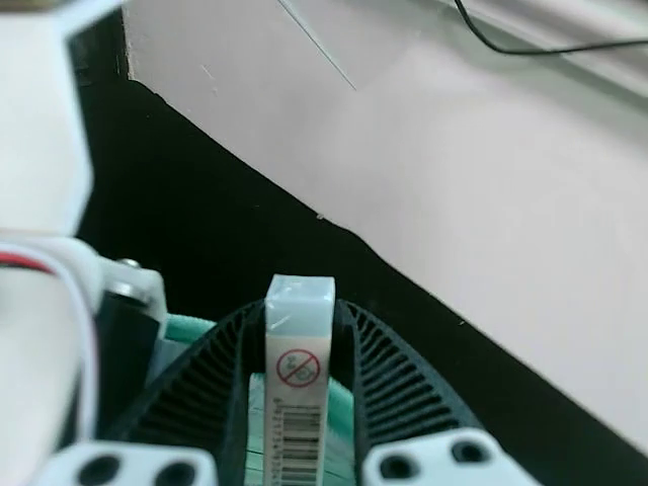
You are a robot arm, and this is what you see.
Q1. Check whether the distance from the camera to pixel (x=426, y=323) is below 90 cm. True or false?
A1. True.

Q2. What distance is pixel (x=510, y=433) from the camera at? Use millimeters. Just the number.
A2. 369

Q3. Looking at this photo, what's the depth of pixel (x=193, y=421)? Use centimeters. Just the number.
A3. 9

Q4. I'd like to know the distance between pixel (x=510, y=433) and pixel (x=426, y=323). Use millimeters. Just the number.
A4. 107

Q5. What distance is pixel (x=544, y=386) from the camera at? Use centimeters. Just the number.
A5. 39

